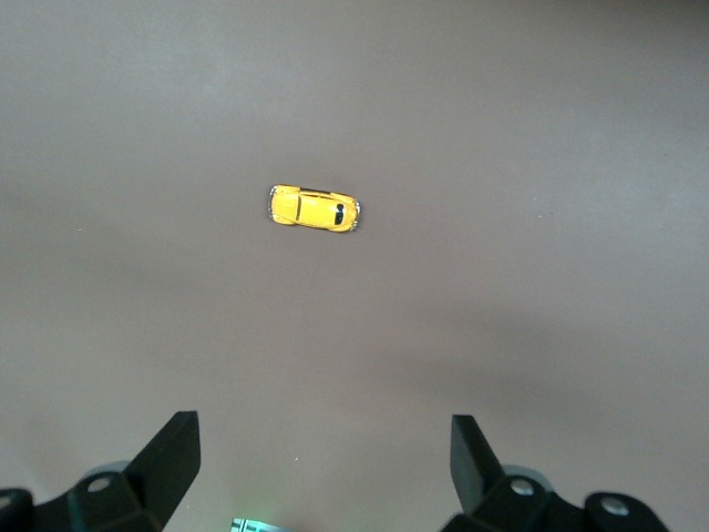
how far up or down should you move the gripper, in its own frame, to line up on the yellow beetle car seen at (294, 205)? up 3.7 in
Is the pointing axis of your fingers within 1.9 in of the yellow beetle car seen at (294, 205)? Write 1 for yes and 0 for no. 0
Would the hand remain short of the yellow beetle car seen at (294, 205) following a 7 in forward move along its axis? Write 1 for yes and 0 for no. 1
